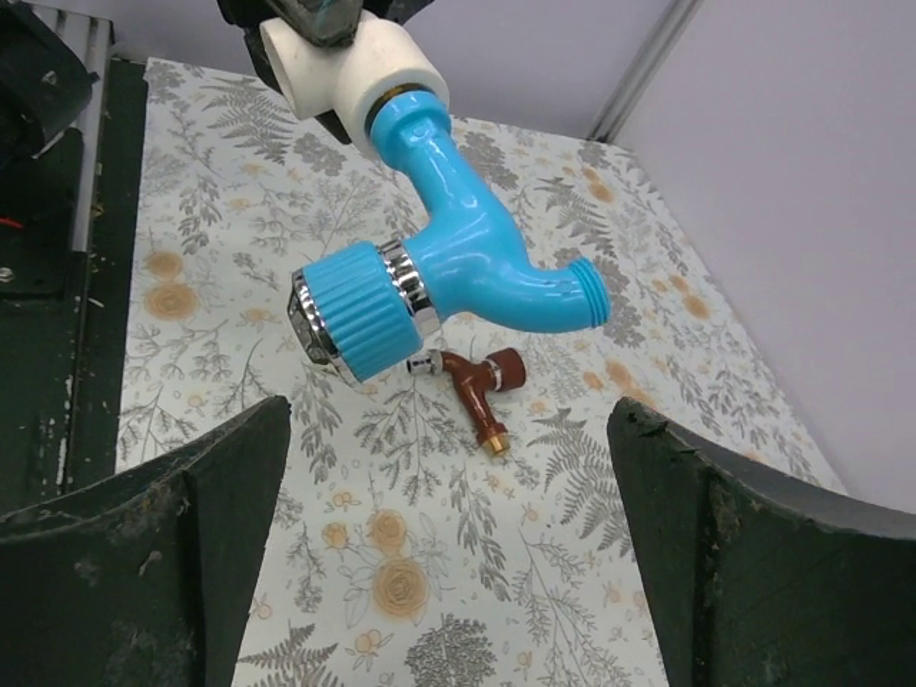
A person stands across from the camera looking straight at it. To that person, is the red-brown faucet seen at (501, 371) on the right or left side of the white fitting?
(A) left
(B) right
(A) left
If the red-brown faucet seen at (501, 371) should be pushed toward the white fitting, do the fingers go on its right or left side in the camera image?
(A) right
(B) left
(A) right
